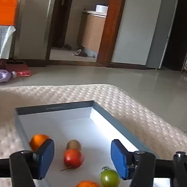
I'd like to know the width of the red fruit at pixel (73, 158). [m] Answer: 0.030 m
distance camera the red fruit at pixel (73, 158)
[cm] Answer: 25.7 cm
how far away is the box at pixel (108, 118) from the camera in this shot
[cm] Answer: 36.2 cm
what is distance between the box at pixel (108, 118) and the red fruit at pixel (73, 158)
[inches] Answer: 5.2 in
